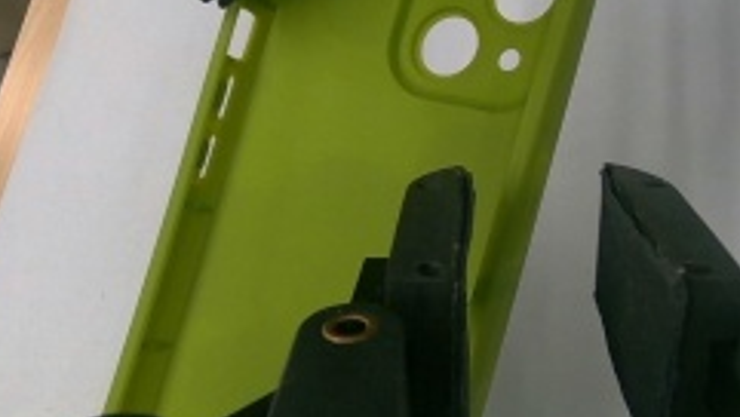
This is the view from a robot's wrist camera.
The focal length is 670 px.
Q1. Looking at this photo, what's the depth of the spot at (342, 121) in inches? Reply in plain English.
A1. Estimated at 5.7 inches.

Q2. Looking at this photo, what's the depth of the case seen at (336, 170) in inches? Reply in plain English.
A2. Estimated at 5.7 inches.

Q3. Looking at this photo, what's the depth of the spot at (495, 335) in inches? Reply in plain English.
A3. Estimated at 4.7 inches.

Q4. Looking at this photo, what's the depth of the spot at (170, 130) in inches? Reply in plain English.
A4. Estimated at 13.2 inches.

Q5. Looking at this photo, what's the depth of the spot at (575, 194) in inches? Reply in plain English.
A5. Estimated at 8.0 inches.

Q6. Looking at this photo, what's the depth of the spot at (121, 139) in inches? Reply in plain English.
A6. Estimated at 14.1 inches.

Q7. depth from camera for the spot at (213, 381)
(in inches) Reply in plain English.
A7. Somewhere near 6.0 inches.

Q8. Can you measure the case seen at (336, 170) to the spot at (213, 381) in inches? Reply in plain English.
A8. Around 2.1 inches, point to point.

